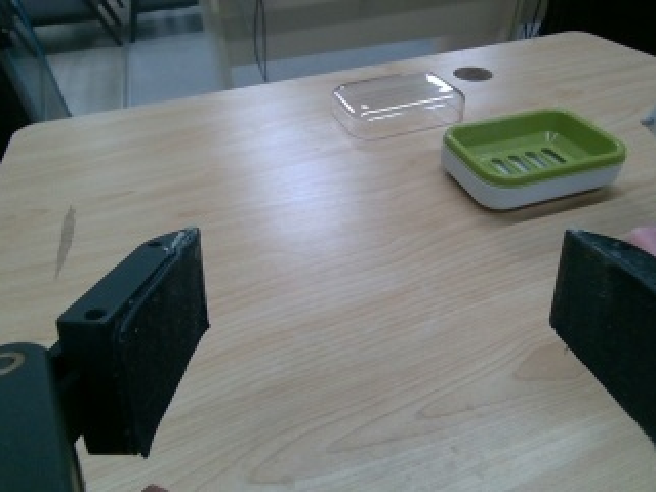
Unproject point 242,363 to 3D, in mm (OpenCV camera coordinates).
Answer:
(-50, 69, 261)

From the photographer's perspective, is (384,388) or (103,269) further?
(103,269)

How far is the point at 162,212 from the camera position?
0.38 m

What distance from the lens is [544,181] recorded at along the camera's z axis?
0.34 m

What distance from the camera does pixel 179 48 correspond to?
2844mm

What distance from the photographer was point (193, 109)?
1.740ft

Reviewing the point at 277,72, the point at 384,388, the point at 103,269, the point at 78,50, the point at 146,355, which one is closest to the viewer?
the point at 146,355

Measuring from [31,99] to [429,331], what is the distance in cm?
163.2

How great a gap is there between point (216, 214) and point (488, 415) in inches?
10.02

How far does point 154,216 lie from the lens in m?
0.38

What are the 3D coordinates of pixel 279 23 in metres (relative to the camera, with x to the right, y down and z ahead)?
(-0.164, -0.759, 1.515)

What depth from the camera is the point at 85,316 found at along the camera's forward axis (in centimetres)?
6.5

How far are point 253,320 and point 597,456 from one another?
19.9 centimetres

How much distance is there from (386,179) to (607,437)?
251 mm

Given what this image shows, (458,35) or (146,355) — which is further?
(458,35)

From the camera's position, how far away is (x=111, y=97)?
2.32 m

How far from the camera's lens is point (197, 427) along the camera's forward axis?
0.23m

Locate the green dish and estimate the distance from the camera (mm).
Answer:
[515,189], 333 mm
